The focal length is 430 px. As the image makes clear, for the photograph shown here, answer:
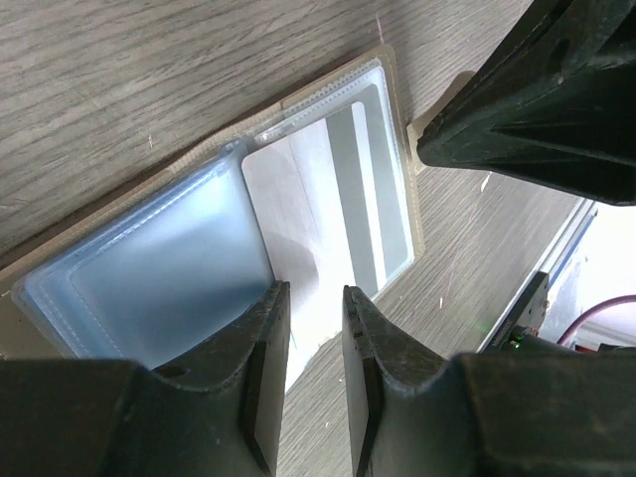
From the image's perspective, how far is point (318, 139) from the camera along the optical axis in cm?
15.4

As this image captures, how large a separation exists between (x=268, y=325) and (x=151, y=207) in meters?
0.047

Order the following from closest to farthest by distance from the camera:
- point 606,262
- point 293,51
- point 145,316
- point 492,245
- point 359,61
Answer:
point 145,316 < point 293,51 < point 359,61 < point 492,245 < point 606,262

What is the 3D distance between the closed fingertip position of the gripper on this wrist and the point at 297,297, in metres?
0.015

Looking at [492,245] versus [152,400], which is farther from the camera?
[492,245]

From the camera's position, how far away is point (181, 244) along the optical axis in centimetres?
12.5

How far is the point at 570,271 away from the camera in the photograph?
52.6 centimetres

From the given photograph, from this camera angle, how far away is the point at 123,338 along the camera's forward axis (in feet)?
0.386

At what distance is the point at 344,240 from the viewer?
0.574 ft

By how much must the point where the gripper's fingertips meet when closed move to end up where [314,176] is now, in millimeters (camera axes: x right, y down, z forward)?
(0, -41, 6)

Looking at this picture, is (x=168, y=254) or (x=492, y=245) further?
(x=492, y=245)

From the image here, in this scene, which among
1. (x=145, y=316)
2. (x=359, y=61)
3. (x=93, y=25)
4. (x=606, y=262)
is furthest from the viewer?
(x=606, y=262)

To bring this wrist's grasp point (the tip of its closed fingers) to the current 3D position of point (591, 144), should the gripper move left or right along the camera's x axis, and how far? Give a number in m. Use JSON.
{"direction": "right", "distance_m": 0.087}

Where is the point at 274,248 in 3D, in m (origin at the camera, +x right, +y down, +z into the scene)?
(-0.015, 0.004, 0.149)

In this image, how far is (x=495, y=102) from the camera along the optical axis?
133 mm

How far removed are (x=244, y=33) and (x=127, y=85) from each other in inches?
1.56

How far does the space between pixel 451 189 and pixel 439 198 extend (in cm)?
1.4

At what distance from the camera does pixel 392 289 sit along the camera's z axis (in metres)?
0.227

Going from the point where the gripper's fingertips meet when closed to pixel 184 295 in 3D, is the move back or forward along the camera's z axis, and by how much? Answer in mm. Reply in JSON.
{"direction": "back", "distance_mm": 20}

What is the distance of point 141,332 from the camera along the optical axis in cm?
12.1

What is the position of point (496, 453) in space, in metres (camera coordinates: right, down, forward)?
(0.013, 0.015, 0.030)

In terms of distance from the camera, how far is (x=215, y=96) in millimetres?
125

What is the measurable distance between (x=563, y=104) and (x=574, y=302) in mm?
565

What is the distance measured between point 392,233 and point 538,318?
12.70 inches

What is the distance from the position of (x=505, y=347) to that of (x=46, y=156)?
1.232ft

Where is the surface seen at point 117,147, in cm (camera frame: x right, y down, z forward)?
(-5.1, -2.3, 10.8)

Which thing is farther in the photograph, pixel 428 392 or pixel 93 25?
pixel 93 25
